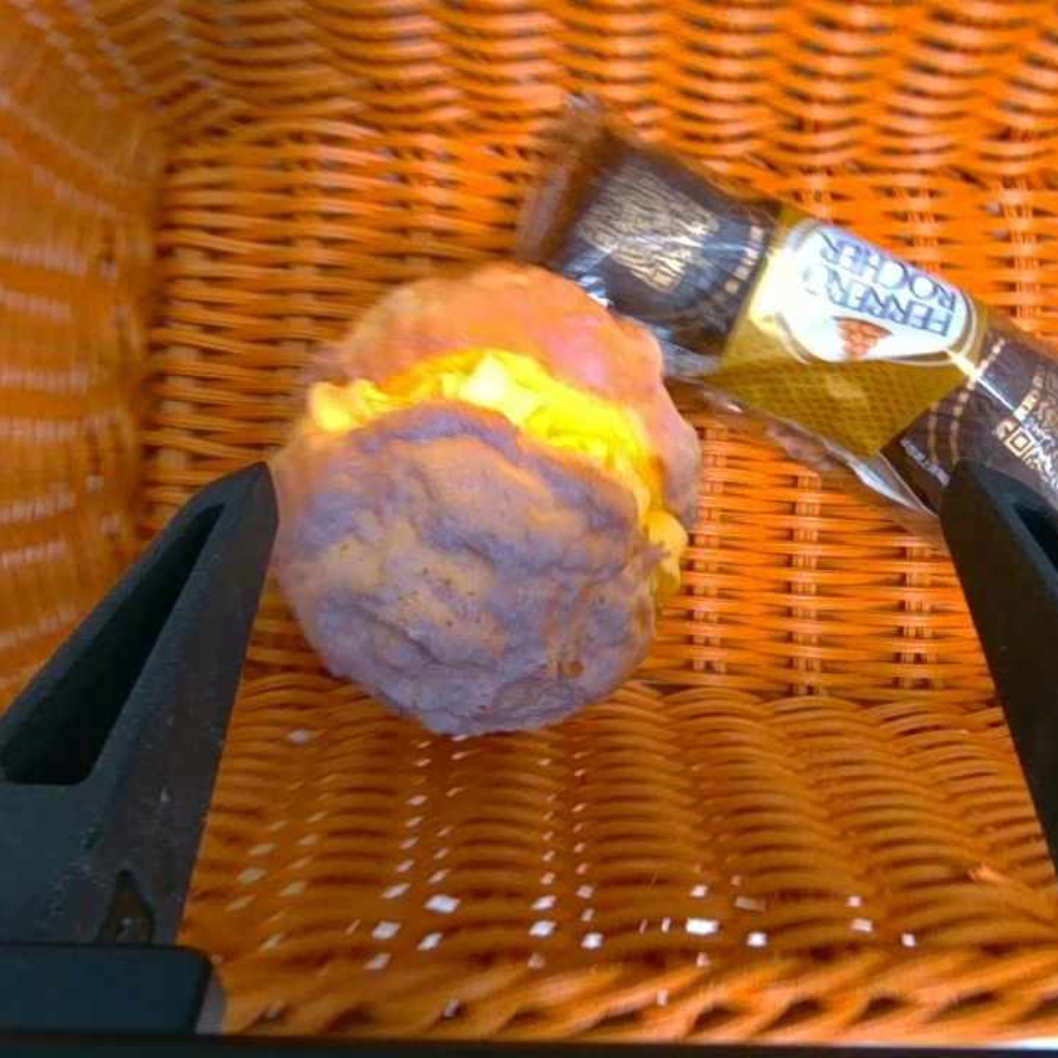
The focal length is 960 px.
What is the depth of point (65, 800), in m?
0.07
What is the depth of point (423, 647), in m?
0.15
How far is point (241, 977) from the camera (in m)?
0.13
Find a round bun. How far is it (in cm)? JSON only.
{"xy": [481, 515], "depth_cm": 14.9}
